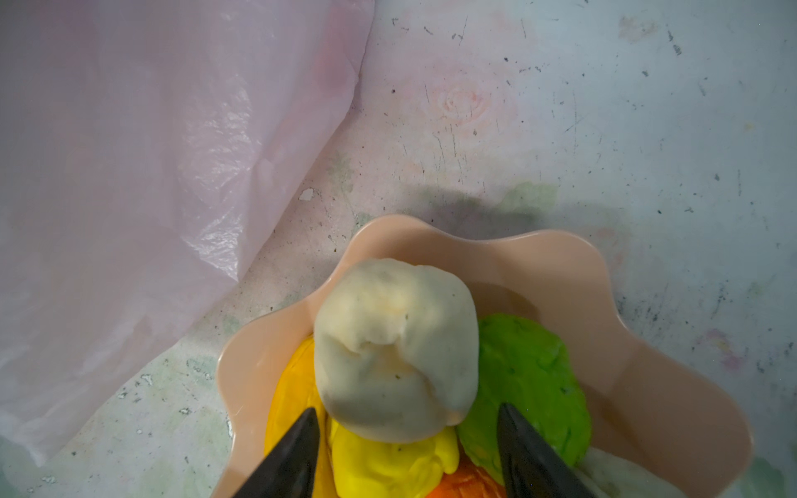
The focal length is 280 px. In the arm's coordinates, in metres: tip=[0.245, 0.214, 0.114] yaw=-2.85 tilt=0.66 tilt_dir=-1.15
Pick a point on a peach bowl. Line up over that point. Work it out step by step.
Peach bowl: pixel (668, 421)
Going straight down, the gripper lands at: (402, 419)
Error right in the image ~ 0.125 m
Error up in the image ~ -0.016 m
Image right, in the arm's axes = (cos(yaw), sin(yaw)) = (cos(-2.85), sin(-2.85)) = (-0.958, -0.287)
Image up, in the arm's axes = (-sin(yaw), cos(yaw)) = (0.287, -0.958)
Move = error right * image right + error up * image up = 0.125 * (-0.958, -0.287) + (-0.016) * (0.287, -0.958) = (-0.124, -0.021) m
New position = tip + move = (0.245, 0.214) + (-0.124, -0.021) = (0.121, 0.193) m
Distance to move = sqrt((-0.124)**2 + (-0.021)**2) = 0.126 m
Lined up before the move (within 0.02 m)? 0.126 >= 0.02, so no
